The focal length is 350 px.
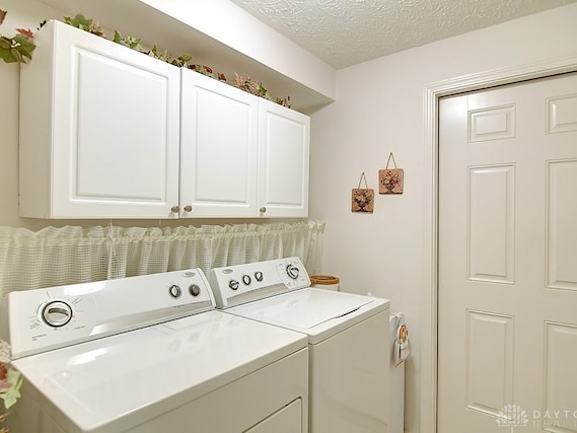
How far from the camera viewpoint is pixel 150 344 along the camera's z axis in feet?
3.67

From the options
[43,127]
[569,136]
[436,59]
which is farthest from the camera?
[436,59]

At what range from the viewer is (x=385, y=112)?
2224 millimetres

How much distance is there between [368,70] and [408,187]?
83 centimetres

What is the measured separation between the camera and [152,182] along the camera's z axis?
1346mm

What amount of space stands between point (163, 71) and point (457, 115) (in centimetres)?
164

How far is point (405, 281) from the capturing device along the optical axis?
7.00ft

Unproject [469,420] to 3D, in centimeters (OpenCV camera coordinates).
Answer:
(103, 117, 197)

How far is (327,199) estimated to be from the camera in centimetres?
250

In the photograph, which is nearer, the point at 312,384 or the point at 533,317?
the point at 312,384

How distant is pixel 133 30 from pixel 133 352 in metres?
1.33

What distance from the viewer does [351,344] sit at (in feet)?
4.62

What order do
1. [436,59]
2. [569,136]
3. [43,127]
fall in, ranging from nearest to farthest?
[43,127]
[569,136]
[436,59]

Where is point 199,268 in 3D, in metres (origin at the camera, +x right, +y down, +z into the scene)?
(-0.43, 0.25, 1.67)

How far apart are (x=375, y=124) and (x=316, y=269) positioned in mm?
1070

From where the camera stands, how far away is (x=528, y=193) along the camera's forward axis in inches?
71.5

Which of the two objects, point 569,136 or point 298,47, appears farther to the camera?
point 298,47

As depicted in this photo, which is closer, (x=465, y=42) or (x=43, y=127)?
(x=43, y=127)

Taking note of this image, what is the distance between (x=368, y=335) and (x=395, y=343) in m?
0.48

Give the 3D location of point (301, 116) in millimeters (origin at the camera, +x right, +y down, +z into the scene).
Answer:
(80, -609, 2095)

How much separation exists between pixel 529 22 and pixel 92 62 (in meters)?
2.03

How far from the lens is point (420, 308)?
208 centimetres

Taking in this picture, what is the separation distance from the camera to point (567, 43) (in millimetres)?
1663
